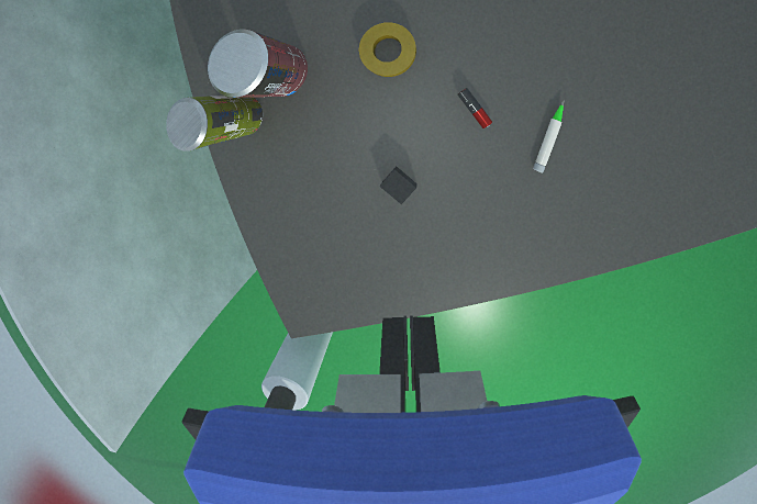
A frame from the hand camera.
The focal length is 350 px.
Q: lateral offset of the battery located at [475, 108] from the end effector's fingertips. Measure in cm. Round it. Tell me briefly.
Something like 8 cm right.
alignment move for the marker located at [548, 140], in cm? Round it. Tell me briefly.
About 17 cm right and 2 cm up.
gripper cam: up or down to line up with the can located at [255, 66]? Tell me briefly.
The answer is up.
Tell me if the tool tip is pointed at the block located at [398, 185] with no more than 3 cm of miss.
no
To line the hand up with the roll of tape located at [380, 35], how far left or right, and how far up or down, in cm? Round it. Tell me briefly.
2 cm left and 13 cm up in the gripper frame.
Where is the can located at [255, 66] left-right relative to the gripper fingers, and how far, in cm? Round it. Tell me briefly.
13 cm left, approximately.
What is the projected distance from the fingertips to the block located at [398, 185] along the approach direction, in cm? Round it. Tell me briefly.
I'd say 30 cm.
